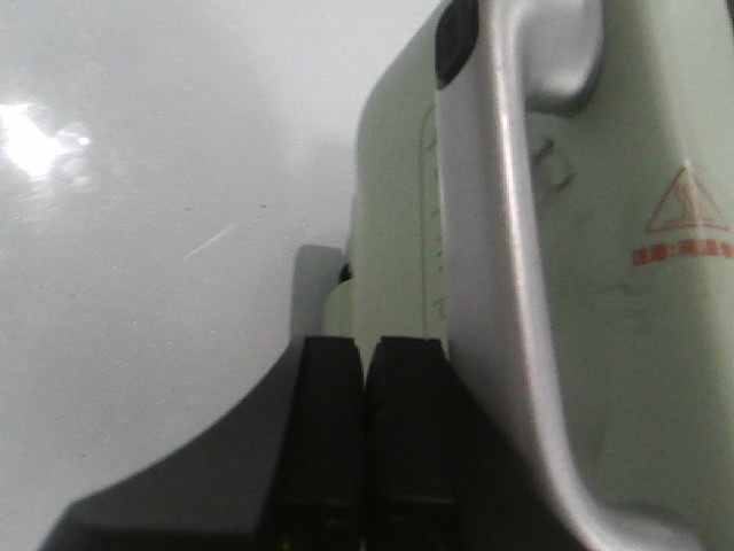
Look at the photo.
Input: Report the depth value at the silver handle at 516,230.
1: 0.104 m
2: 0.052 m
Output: 1
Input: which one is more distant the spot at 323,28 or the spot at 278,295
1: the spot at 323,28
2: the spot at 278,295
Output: 1
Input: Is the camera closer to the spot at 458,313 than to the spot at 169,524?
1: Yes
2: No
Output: 2
